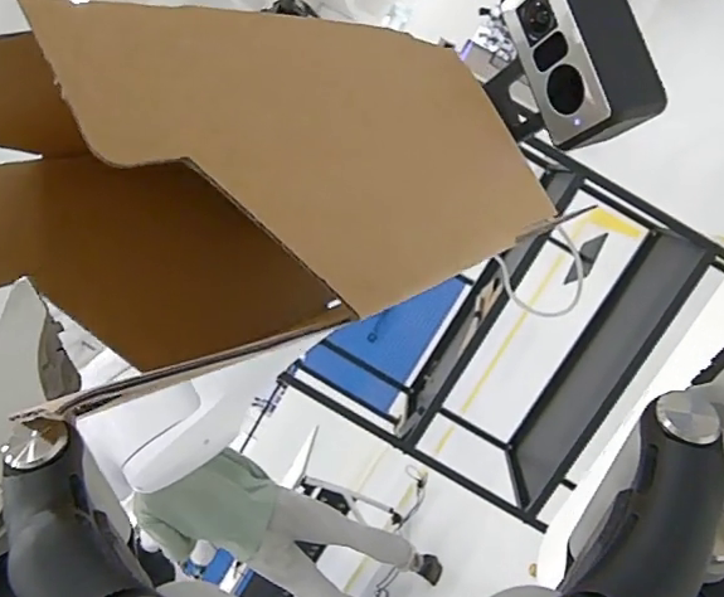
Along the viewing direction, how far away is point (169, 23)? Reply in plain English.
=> Around 120 mm.
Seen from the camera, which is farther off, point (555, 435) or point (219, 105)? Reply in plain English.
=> point (555, 435)
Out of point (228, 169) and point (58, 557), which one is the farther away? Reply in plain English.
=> It's point (228, 169).
